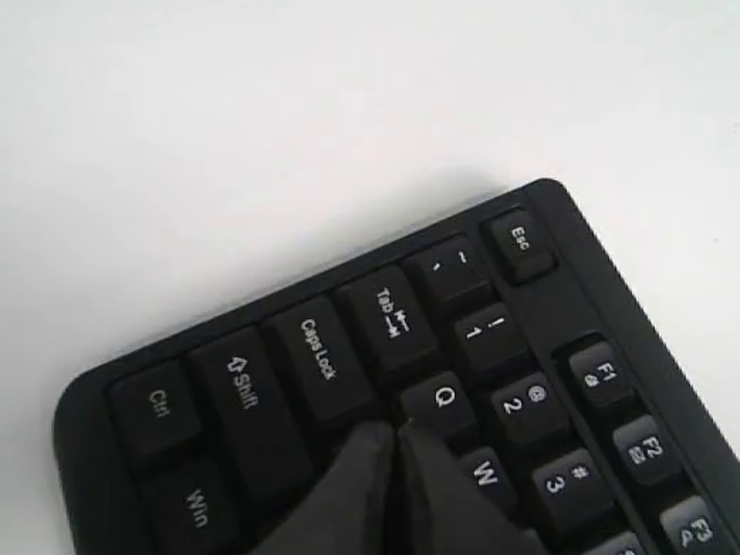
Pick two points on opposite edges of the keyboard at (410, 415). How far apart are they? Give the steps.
Physical span ≈ 15.0 cm
Opposite edges: (63, 395), (719, 434)
Apparent span = √((719 - 63)² + (434 - 395)²) = 657 px
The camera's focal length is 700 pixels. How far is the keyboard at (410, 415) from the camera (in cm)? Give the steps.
Depth = focal length · physical span / apparent span = 700 · 15.0 / 657 = 16.0 cm
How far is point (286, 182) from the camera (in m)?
0.200
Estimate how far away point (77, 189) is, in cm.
19.5
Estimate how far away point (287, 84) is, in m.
0.212
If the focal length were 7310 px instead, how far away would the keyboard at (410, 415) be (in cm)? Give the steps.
Depth = focal length · physical span / apparent span = 7310 · 15.0 / 657 = 166.9 cm
